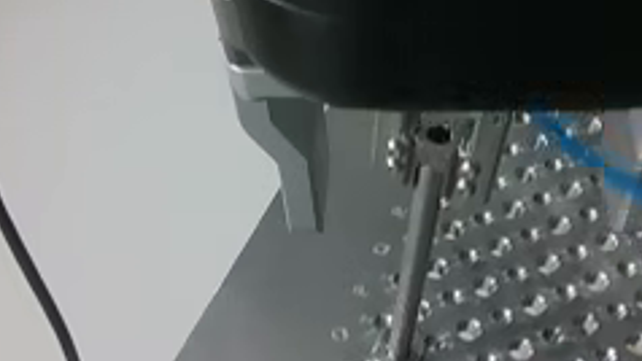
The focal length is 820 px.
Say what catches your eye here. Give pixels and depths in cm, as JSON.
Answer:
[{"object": "thin post", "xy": [414, 254], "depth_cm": 23.3}, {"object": "clip", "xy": [430, 144], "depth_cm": 19.7}]

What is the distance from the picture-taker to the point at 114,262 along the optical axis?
0.977 metres

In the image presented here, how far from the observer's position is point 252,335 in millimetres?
300

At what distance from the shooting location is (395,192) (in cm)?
33.8

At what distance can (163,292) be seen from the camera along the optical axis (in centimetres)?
95.4

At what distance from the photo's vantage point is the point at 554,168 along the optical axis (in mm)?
346

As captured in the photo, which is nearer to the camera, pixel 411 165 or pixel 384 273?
pixel 411 165

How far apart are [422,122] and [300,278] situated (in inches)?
5.13

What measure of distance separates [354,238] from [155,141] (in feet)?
2.637

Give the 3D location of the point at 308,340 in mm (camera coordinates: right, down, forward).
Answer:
(-4, 58, 297)

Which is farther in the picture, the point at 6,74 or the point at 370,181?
the point at 6,74

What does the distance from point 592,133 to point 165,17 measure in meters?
0.997

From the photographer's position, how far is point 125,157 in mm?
1076

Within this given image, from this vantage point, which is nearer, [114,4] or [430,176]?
[430,176]

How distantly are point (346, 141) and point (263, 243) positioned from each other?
62mm

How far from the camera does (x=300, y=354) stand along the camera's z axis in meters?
0.294

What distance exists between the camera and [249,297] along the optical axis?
0.309 meters

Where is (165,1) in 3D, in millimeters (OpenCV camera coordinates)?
(-234, -273, 1279)
